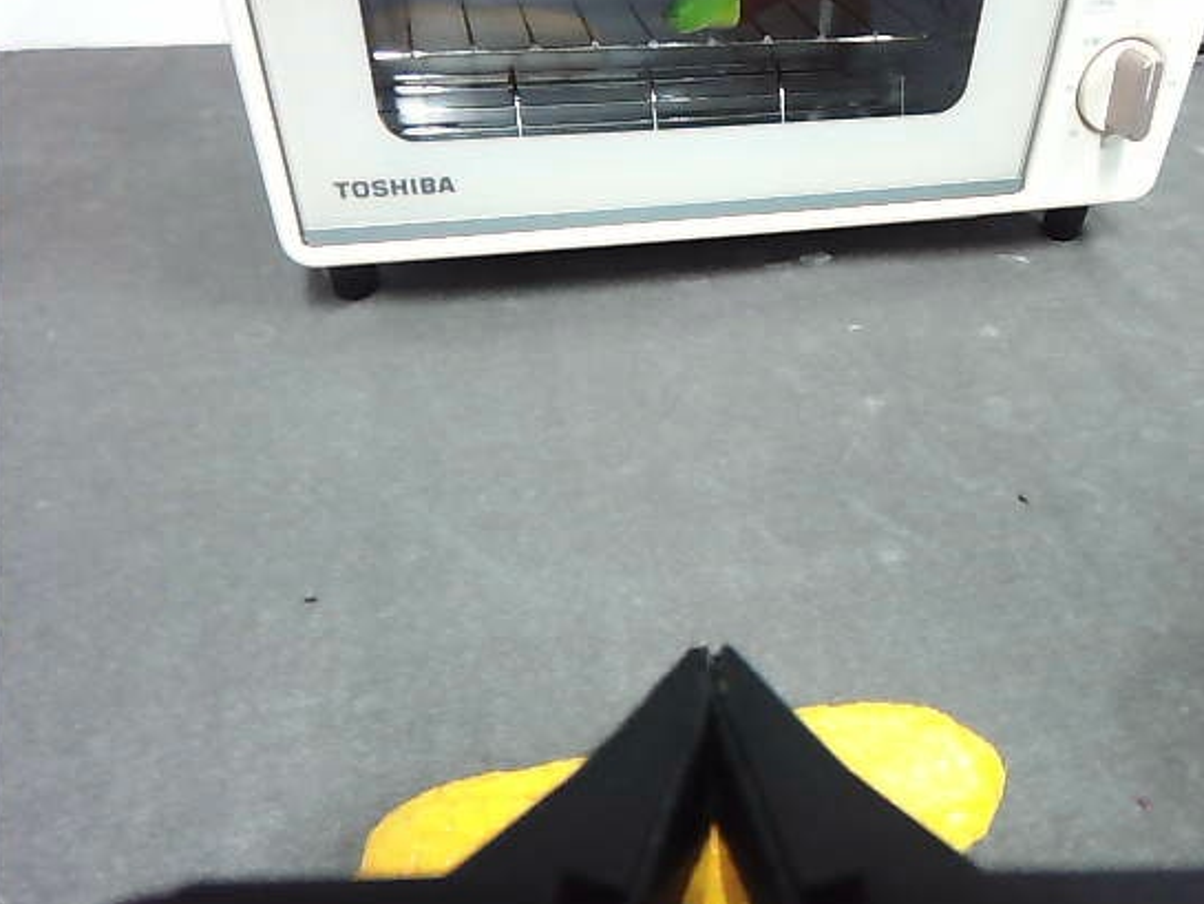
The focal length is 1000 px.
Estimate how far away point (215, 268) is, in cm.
42.3
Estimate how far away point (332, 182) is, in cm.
35.7
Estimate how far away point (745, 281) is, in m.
0.430
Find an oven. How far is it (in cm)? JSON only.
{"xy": [893, 118], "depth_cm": 39.7}
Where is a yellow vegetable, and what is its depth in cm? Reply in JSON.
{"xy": [911, 752], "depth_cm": 20.4}
